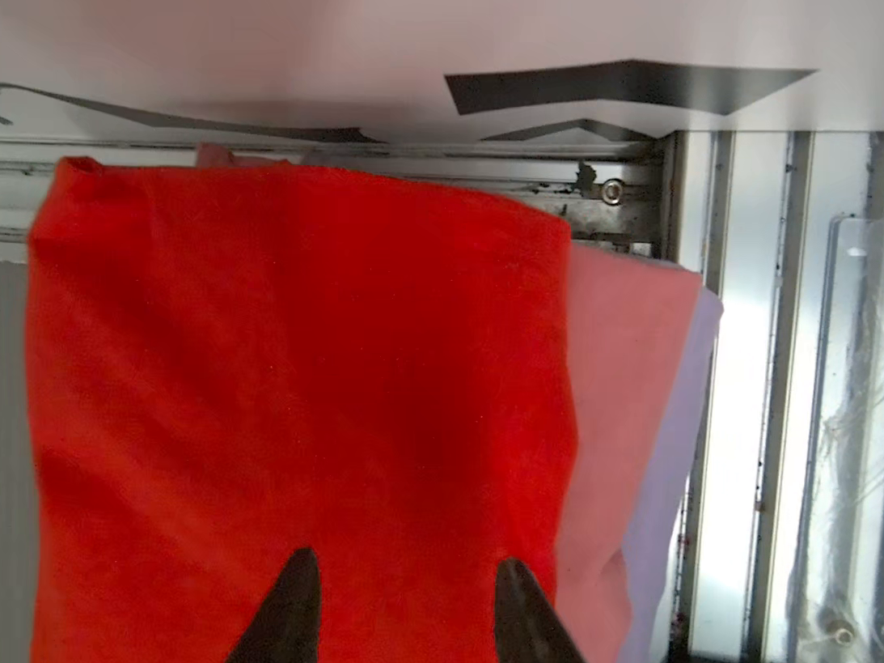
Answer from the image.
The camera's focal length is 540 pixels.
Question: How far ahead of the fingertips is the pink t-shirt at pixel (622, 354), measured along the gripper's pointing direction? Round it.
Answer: 10 centimetres.

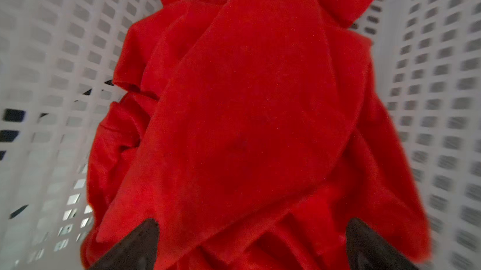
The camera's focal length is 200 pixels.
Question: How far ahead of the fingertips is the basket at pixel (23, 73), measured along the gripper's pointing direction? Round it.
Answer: 4 centimetres.

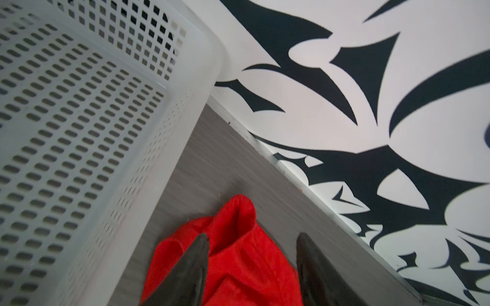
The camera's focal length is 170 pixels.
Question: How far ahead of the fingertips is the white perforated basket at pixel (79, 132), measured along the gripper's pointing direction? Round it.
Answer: 12 centimetres.

